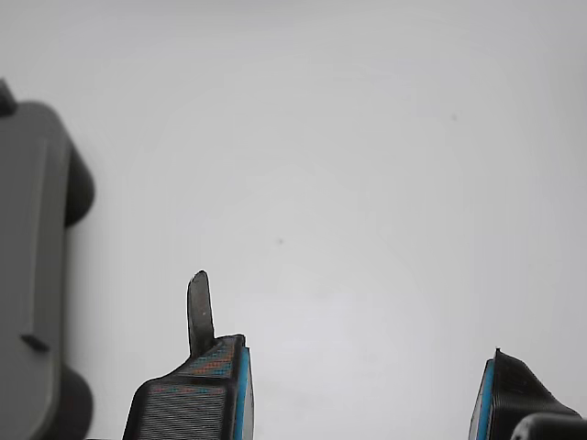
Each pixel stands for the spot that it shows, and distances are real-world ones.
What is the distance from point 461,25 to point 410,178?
0.12 m

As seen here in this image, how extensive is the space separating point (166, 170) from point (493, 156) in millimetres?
174

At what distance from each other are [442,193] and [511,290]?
61 mm

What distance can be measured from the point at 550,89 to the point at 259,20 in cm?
18.4

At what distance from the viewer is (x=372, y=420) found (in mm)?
269

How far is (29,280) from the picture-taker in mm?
231

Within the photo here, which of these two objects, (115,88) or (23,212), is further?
(115,88)

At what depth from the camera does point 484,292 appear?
29.3 cm

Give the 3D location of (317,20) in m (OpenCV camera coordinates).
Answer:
(0.009, -0.132, 0.370)

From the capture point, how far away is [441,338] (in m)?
0.28

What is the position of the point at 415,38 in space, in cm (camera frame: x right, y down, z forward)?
(6.8, -11.9, 36.2)

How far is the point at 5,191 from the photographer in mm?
259

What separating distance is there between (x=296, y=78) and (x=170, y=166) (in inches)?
3.45

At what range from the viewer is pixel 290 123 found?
1.105ft

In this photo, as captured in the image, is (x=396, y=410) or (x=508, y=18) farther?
(x=508, y=18)

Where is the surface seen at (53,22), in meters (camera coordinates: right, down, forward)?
(-0.173, -0.147, 0.381)

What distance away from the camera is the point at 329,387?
27.6 centimetres

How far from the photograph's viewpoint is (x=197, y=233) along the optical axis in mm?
310

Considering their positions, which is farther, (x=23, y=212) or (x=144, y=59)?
(x=144, y=59)

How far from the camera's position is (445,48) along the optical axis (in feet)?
1.18

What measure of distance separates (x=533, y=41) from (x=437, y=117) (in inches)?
3.87
